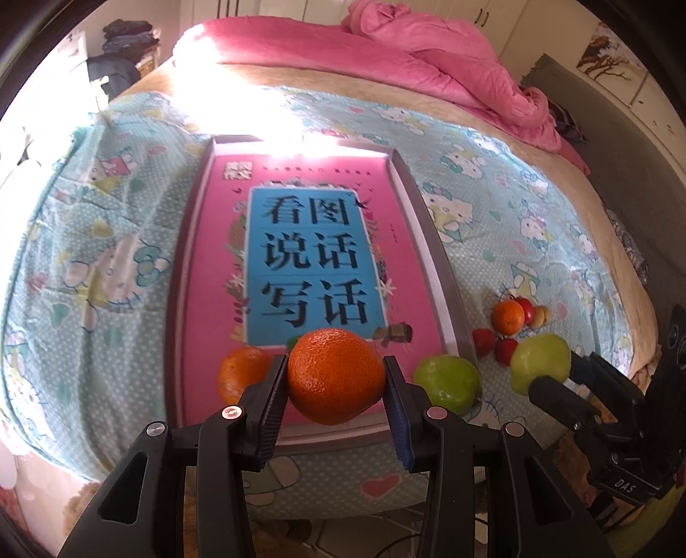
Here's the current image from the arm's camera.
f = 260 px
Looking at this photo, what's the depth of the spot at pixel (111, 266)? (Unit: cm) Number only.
18.1

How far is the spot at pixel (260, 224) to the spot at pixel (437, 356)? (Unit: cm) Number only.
19.1

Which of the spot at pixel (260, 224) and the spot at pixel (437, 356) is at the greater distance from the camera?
spot at pixel (260, 224)

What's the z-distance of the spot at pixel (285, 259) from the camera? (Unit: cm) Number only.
22.2

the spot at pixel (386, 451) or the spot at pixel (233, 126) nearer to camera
spot at pixel (386, 451)

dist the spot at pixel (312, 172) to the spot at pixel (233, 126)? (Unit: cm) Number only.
16.2

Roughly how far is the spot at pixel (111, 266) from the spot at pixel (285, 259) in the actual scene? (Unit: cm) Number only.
17.4

